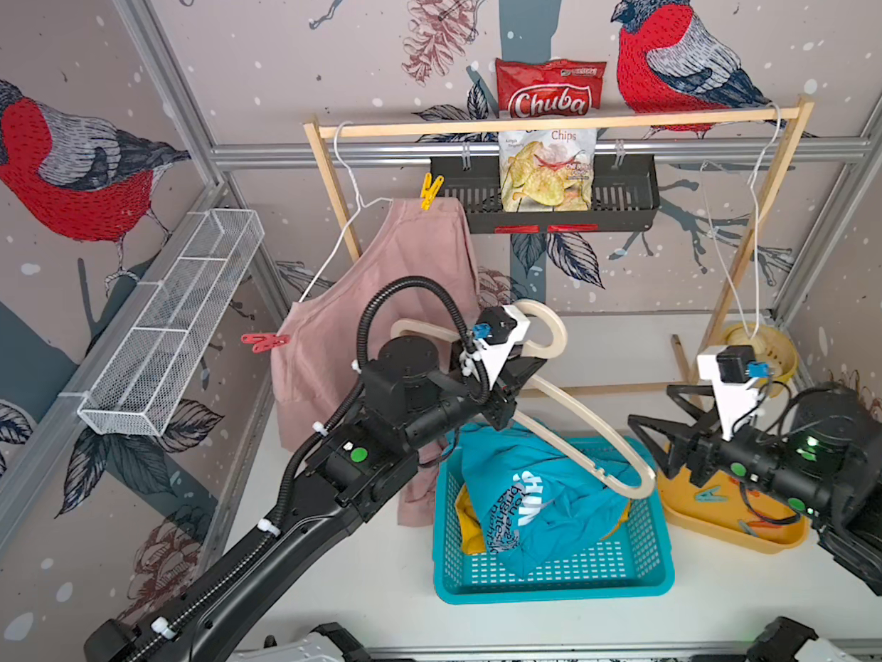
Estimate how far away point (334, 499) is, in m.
0.46
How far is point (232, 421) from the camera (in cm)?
104.0
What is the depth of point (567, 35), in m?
0.84
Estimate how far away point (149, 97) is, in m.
0.84
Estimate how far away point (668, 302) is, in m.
1.26
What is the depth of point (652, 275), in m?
1.23
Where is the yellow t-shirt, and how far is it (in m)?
(470, 514), 0.862 m
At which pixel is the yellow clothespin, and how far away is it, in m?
(430, 188), 0.782 m
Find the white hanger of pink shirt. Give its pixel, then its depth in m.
(363, 202), 0.683 m
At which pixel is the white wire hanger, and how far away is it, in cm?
(703, 167), 102.1 cm
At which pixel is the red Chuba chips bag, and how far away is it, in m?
(541, 171), 0.871 m
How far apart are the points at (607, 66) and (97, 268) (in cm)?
83.1
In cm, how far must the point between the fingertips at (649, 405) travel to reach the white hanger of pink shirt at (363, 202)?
45.0
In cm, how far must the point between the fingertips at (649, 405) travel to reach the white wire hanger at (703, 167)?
63.0
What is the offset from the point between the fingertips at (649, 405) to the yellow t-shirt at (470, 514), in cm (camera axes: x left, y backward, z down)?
23.2, -24.3, 20.3
